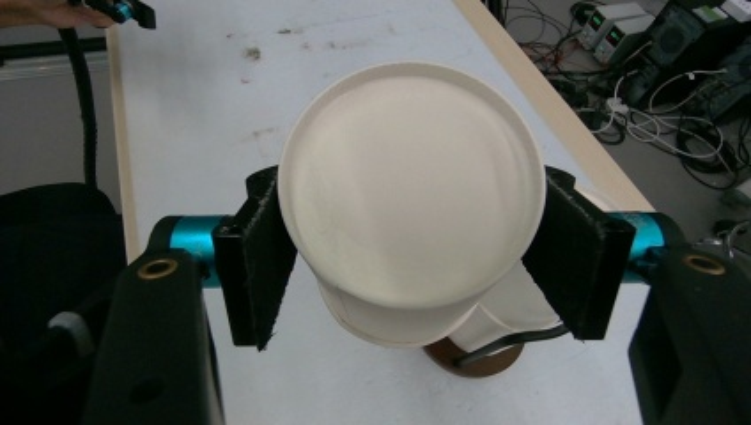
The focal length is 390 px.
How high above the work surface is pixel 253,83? roughly 0 cm
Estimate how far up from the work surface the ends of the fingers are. roughly 26 cm
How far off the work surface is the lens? roughly 36 cm
